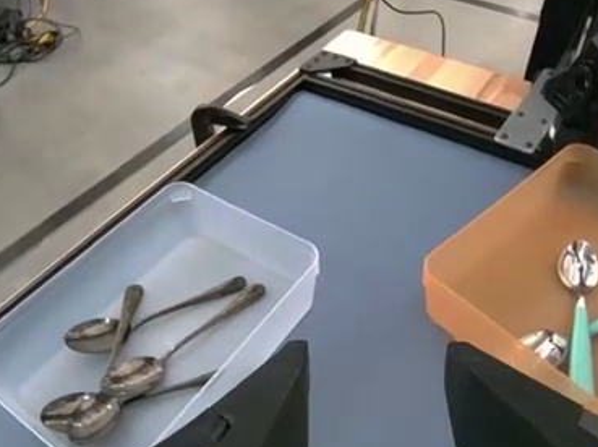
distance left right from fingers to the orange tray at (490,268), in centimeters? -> It comes to 14.8 cm right.
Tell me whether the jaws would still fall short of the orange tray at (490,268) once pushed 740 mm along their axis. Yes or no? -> No
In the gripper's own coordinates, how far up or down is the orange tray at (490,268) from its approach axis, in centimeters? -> The gripper should go 12.1 cm down.
